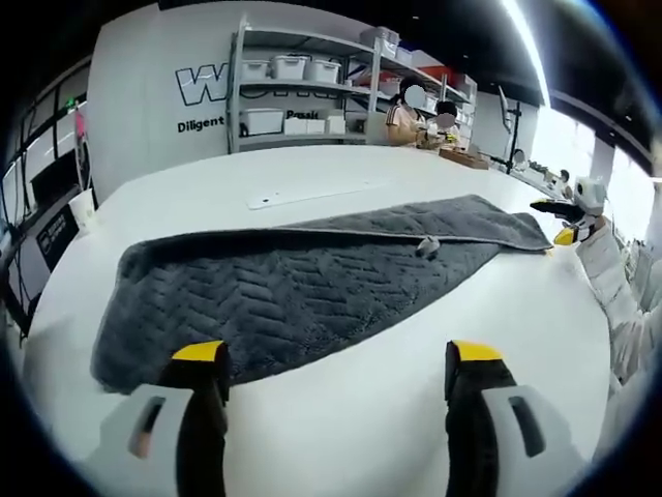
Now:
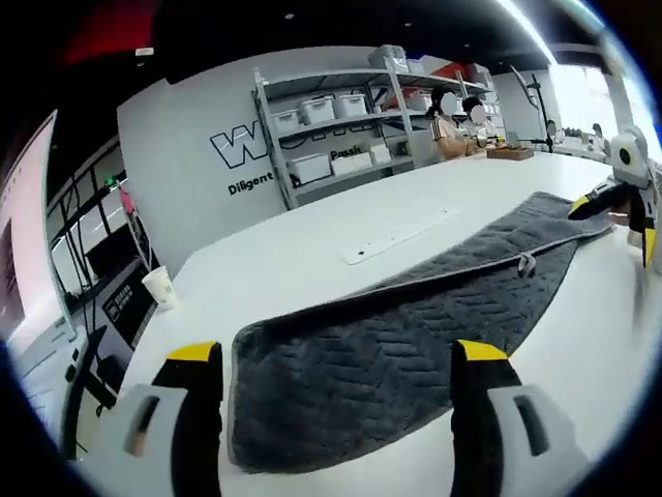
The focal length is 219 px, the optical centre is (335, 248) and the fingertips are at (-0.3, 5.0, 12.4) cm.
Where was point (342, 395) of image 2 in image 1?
[189, 324]
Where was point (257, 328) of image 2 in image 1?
[141, 248]
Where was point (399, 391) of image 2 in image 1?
[241, 334]
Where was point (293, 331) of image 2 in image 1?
[170, 257]
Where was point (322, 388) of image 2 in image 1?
[174, 314]
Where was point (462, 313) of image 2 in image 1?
[335, 272]
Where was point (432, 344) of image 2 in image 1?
[289, 294]
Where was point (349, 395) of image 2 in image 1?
[194, 325]
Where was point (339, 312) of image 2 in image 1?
[214, 243]
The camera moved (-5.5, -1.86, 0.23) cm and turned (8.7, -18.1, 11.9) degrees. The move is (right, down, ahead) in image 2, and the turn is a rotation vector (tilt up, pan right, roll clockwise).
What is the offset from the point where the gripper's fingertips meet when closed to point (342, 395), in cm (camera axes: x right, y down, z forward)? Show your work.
Same point in image 1: (189, 324)
Lens distortion: too large to triangulate
Depth ≈ 14.2 cm
Right of the camera ≈ 0.6 cm
Down from the camera ≈ 11.4 cm
From the fingertips = (right, down, depth) − fingertips = (0.6, 11.4, 14.2) − (-0.3, 5.0, 12.4) = (0.9, 6.4, 1.8) cm
Would the fingertips close on that exact spot? no
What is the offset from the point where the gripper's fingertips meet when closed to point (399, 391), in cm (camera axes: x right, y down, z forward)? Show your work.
Same point in image 1: (241, 334)
Lens distortion: too large to triangulate
Depth ≈ 13.1 cm
Right of the camera ≈ 4.8 cm
Down from the camera ≈ 10.6 cm
From the fingertips = (right, down, depth) − fingertips = (4.8, 10.6, 13.1) − (-0.3, 5.0, 12.4) = (5.1, 5.6, 0.7) cm
Would the fingertips close on that exact spot? no
